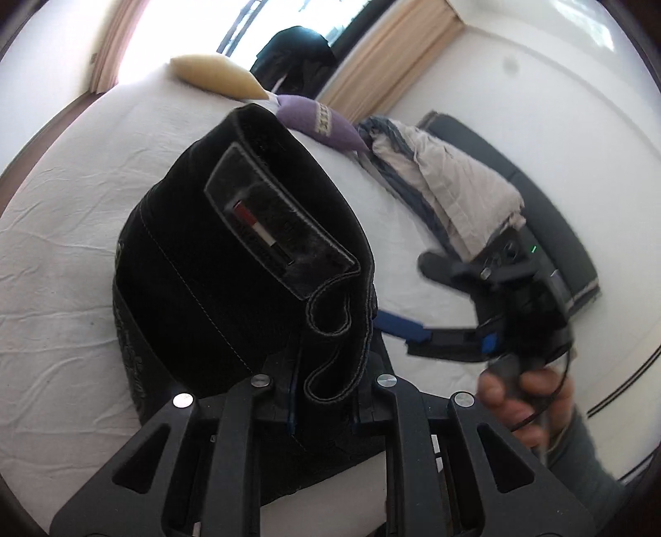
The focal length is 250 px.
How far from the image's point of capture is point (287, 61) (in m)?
1.54

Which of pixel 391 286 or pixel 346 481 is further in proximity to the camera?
pixel 391 286

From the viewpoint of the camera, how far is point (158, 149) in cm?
35.9

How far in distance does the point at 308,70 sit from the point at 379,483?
248.2 centimetres

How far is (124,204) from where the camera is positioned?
246mm

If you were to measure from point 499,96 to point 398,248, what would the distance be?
6.135 ft

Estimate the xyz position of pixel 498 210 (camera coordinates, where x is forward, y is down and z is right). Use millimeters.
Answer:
(953, -262, 800)

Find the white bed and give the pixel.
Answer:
(74, 256)

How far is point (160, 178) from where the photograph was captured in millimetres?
319

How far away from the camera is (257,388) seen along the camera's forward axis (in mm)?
78

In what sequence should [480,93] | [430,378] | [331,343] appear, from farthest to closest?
[480,93] > [430,378] > [331,343]

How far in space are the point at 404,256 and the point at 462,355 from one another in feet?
1.98

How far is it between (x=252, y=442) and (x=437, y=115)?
7.700 feet

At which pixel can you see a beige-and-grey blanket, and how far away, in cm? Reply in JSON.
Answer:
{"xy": [450, 182], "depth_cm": 93.5}

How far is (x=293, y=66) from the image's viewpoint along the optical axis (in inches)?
63.65

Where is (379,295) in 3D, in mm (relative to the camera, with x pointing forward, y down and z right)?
(506, 54, 113)

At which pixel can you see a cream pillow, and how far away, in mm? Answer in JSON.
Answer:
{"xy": [219, 76], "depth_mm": 653}

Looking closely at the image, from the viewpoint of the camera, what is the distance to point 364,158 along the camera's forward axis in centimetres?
110.2

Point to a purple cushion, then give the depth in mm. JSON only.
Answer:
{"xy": [318, 122], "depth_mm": 918}

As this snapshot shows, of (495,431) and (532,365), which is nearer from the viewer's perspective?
(495,431)

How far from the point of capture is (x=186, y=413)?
0.06 metres

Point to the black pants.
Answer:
(248, 264)
